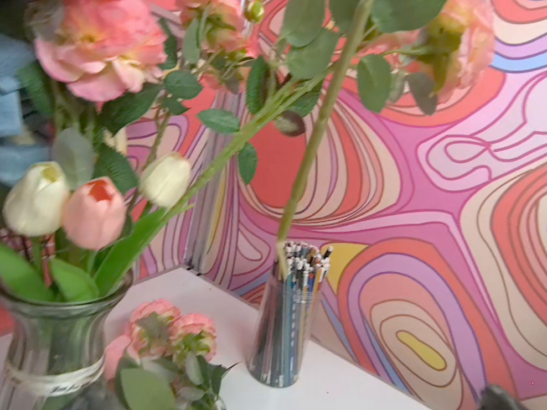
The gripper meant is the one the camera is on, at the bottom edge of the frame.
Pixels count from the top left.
How far ahead, along the approach direction, is the small pink bloom at x=93, y=216 from the gripper fingers? Answer in millimeters.
123 mm
